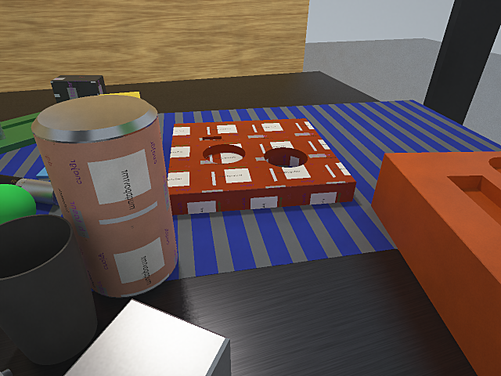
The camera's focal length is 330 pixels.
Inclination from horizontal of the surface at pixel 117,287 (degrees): 90
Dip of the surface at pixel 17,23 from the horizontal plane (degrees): 90
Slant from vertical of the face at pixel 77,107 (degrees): 90
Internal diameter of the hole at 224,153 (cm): 4.7
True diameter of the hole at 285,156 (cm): 4.7
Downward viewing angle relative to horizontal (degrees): 33
